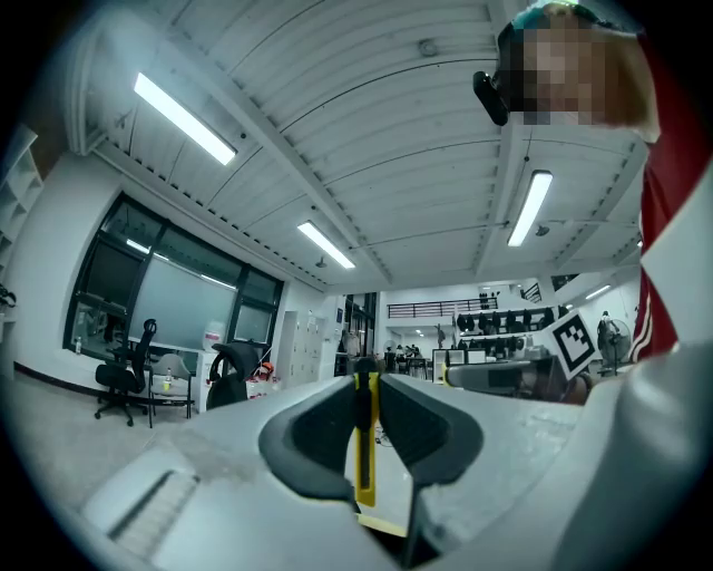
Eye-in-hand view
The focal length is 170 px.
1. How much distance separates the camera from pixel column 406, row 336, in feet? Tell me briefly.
Looks like 18.0ft.
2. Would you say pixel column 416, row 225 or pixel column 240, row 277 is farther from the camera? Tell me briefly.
Pixel column 240, row 277, by depth.
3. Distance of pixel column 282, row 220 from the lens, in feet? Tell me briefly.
7.4ft from the camera.
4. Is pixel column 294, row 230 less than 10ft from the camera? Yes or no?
yes
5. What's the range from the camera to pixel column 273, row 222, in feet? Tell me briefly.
The depth is 7.5ft.
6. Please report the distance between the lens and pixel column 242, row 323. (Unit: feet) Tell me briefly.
Estimated at 9.1ft.
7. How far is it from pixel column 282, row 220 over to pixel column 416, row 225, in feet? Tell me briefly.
It's about 6.3ft.
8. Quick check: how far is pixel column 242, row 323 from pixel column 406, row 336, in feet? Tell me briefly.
~15.5ft
